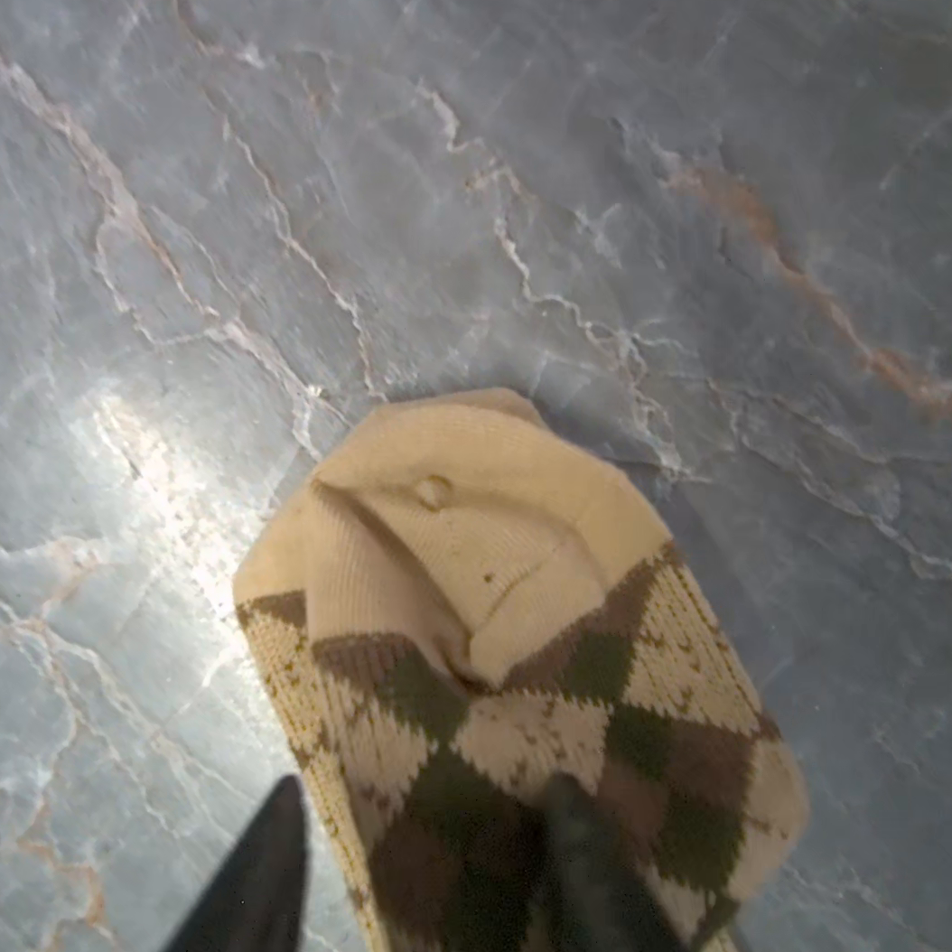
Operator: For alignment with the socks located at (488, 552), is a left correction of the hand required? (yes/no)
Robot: no
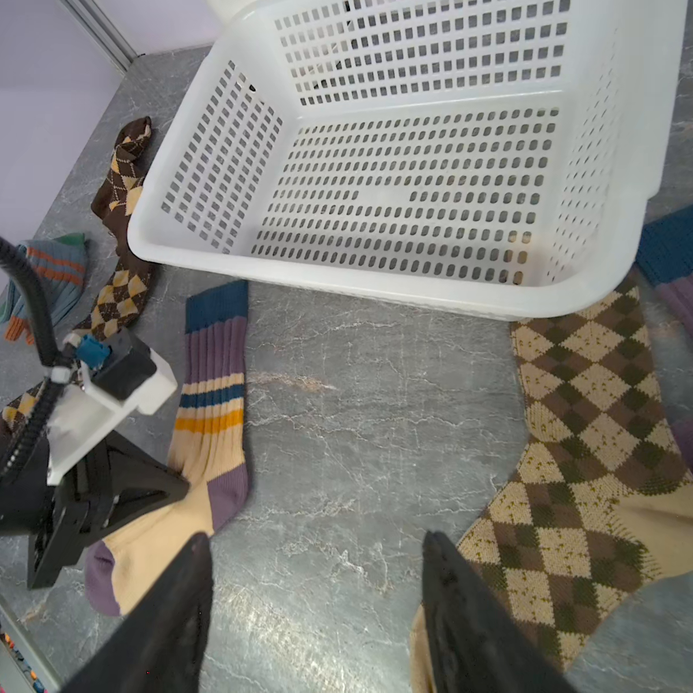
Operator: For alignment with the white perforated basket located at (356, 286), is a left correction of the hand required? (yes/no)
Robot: no
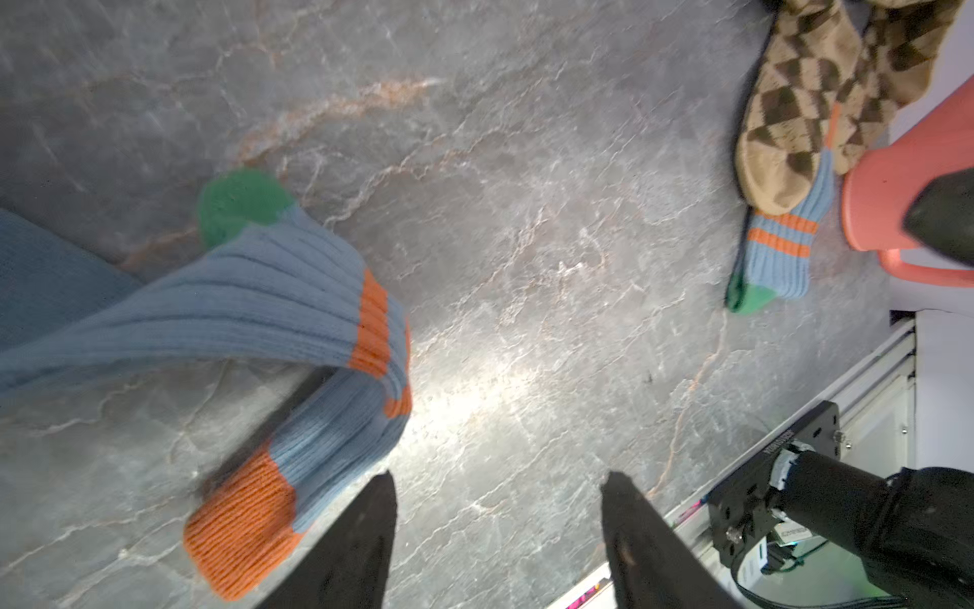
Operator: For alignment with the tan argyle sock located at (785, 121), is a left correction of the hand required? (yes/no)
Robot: no
